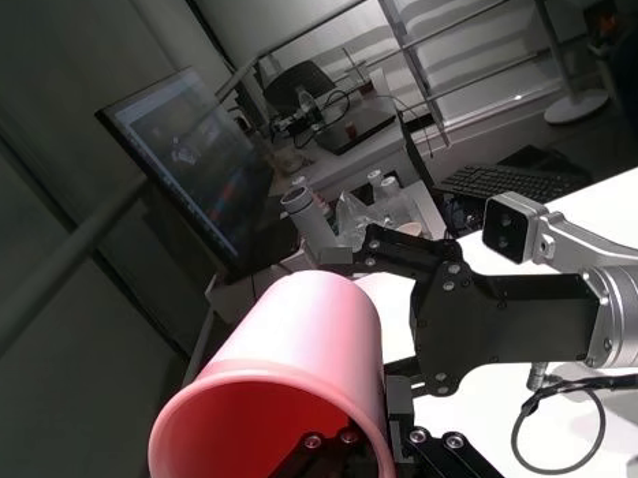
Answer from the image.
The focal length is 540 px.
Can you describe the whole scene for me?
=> A gripper is holding a pink object with an open end, with a black and silver robot arm to the right over a white surface. Behind them is a cluttered desk area with a screen, a keyboard, cables and some containers. The view is tilted, and there are window blinds in the background.
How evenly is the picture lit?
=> The lighting is uneven, with a very bright white surface on the right and a dim background.
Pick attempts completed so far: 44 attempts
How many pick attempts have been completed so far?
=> 44 attempts
Compute the depth of the monitor at (185, 180) in camera coordinates. In metres, please. Number only.
=> 1.02
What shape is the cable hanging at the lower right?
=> A rounded loop
